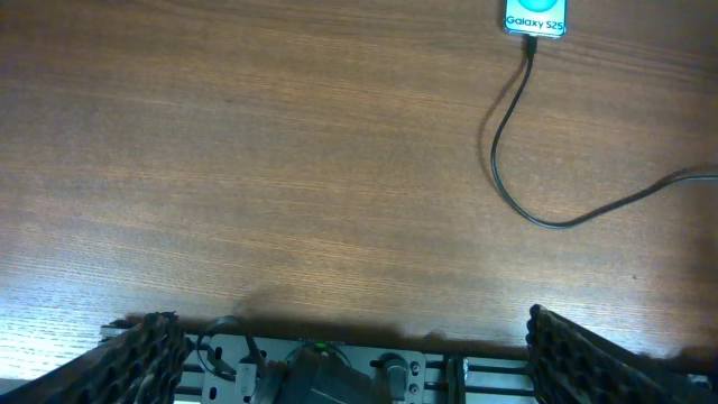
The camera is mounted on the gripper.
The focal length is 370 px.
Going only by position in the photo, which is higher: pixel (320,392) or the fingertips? The fingertips are higher in the photo.
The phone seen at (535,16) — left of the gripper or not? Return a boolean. false
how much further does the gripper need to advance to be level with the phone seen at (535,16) 38.2 cm ahead.
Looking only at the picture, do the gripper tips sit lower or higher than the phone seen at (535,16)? In the picture, the gripper tips appear lower than the phone seen at (535,16).
